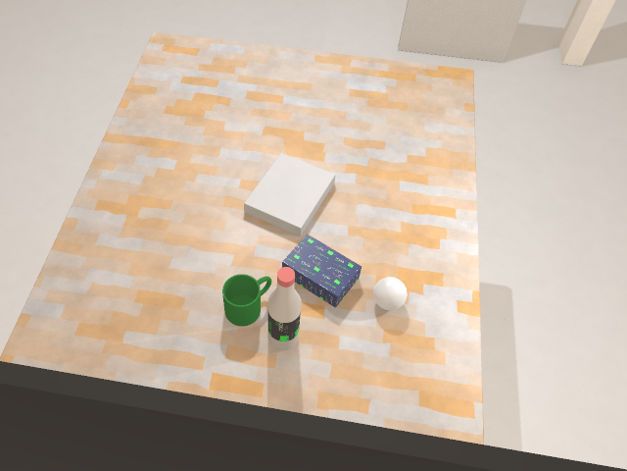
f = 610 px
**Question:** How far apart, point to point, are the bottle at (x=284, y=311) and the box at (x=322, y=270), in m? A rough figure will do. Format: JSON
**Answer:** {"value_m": 0.2}

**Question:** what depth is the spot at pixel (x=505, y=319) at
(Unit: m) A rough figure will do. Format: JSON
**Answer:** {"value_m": 2.1}

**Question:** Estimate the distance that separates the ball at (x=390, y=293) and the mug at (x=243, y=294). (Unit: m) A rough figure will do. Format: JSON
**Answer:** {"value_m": 0.3}

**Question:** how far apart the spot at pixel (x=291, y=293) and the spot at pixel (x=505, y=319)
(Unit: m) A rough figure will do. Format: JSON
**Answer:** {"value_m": 1.3}

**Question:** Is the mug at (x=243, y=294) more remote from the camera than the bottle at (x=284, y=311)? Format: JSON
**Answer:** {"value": true}

